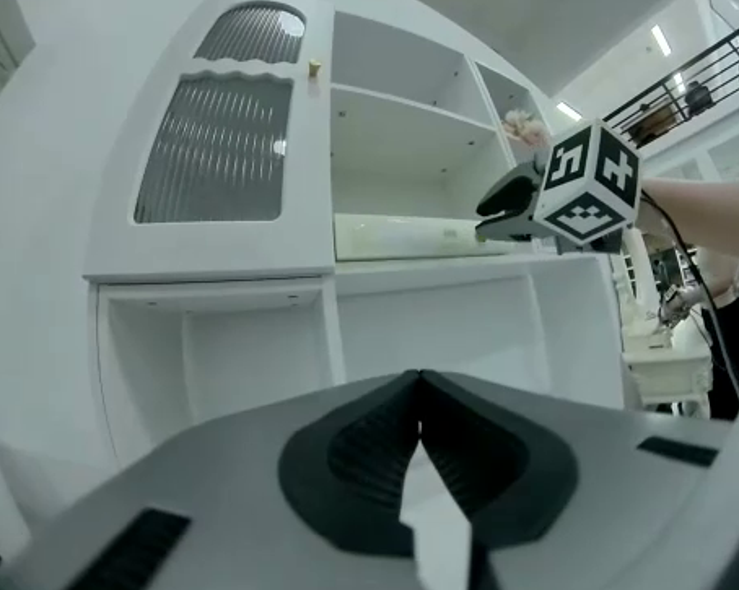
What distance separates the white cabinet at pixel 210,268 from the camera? ~243 millimeters
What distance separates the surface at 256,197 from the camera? ~267 millimeters
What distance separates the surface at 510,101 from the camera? ~590 millimeters
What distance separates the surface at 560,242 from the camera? ~201 millimeters
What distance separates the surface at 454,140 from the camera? ~465 millimeters
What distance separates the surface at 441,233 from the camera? ~332 millimeters
